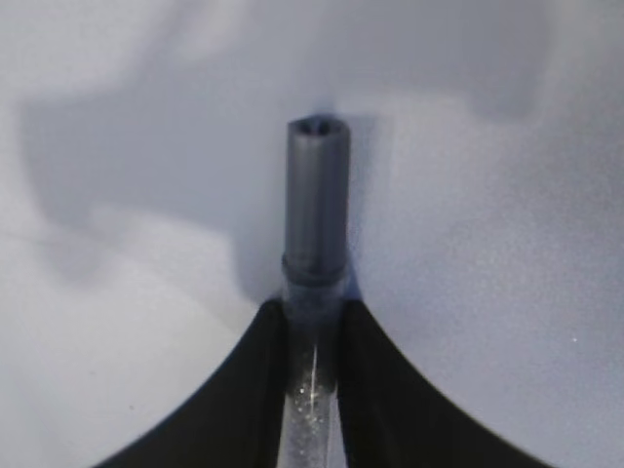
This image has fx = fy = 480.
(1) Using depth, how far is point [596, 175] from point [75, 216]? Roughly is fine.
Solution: about 4 inches
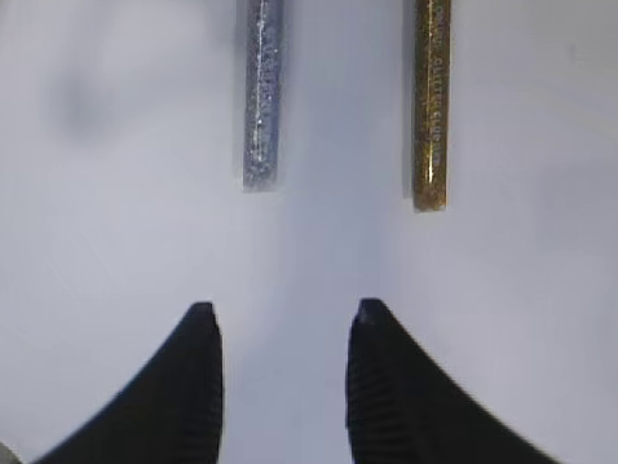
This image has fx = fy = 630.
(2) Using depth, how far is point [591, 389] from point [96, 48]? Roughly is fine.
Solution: about 11 inches
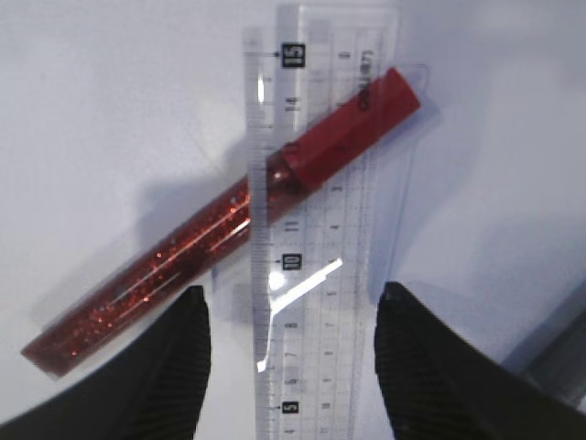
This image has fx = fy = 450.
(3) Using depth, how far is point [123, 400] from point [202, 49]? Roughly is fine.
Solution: about 3 inches
